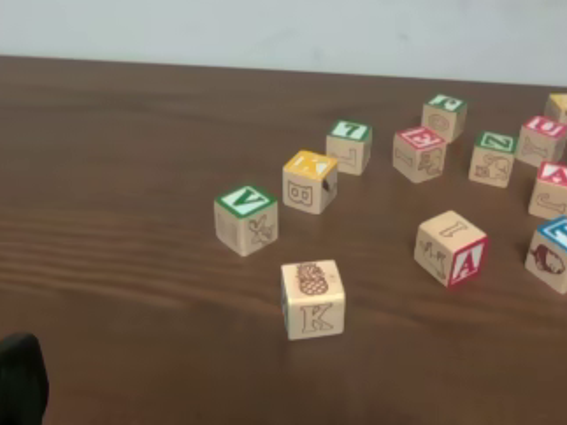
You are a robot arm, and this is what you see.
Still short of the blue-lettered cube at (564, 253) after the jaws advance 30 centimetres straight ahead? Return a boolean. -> false
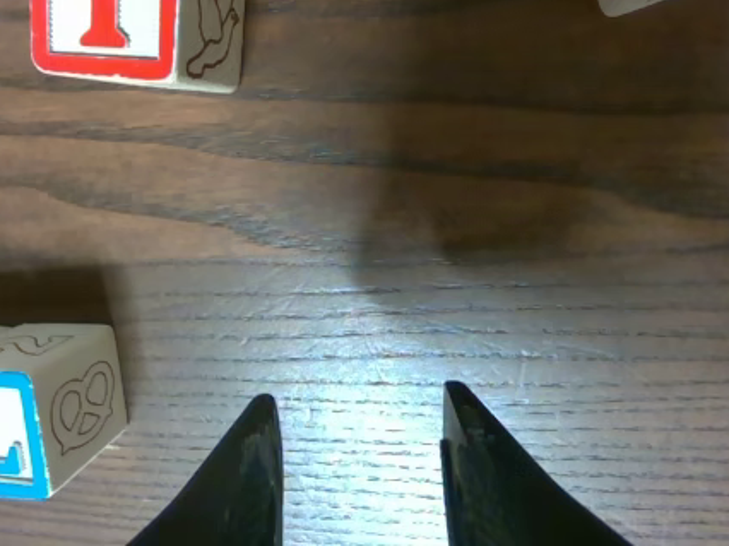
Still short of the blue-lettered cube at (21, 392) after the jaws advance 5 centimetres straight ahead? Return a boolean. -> false
